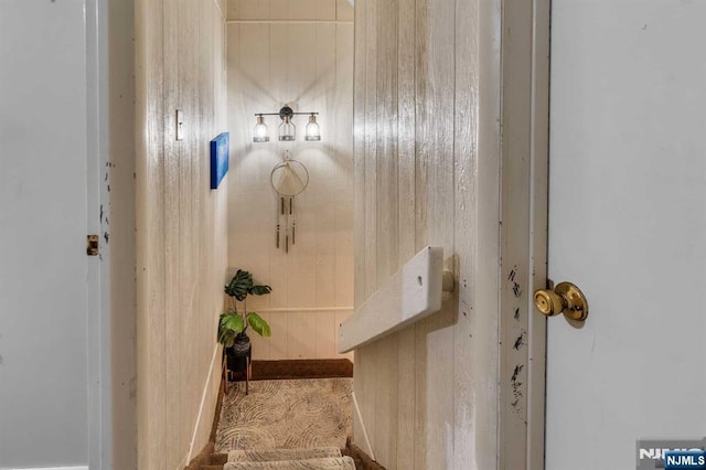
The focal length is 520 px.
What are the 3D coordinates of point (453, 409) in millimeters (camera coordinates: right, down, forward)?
(221, 382, 1143)

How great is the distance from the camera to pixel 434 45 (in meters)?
1.27

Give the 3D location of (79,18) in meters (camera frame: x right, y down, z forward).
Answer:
(-0.65, -0.52, 1.25)

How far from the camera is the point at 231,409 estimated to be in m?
3.53

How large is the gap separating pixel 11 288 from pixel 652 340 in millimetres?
1322

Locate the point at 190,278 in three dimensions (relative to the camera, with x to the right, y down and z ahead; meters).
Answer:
(-0.68, 0.18, 2.20)

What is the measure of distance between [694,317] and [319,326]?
3976 mm

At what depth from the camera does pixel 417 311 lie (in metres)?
1.13

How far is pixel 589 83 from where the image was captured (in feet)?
2.28

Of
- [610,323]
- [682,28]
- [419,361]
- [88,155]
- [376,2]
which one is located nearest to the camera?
[682,28]

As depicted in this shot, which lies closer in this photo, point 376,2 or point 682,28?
point 682,28

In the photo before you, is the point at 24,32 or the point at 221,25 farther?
the point at 221,25

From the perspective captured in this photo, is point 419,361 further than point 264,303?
No

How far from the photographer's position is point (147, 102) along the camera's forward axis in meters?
1.25

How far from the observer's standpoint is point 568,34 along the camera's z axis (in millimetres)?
744

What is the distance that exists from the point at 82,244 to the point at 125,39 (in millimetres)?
497

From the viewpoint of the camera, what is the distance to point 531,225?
2.64ft

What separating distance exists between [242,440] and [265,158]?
2.19 m

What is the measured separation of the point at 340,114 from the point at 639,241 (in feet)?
12.4

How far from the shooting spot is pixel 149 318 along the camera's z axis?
130 centimetres

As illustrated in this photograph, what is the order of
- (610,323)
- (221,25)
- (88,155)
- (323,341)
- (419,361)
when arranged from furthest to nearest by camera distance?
(323,341), (221,25), (419,361), (88,155), (610,323)

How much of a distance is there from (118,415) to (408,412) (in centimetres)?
78

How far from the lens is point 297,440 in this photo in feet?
10.2
